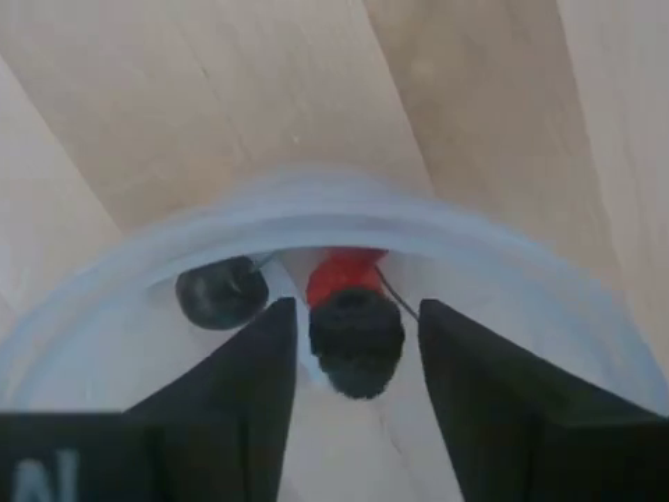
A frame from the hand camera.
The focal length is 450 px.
**Question:** Need to know if the surface at (251, 377) is further from the camera than the red fruit located at (347, 274). Answer yes or no.
**Answer:** No.

**Question:** closer one? the dark fruit located at (354, 342) / the surface at (232, 218)
**Answer:** The dark fruit located at (354, 342).

**Question:** What's the camera's distance to the surface at (151, 116)?
**Answer:** Approximately 125 mm.

**Question:** What depth would a depth sensor at the camera report for the surface at (173, 232)?
**Answer:** Approximately 134 mm.

**Question:** What's the distance from my viewpoint to the surface at (237, 145)?
**Answer:** Approximately 130 mm.

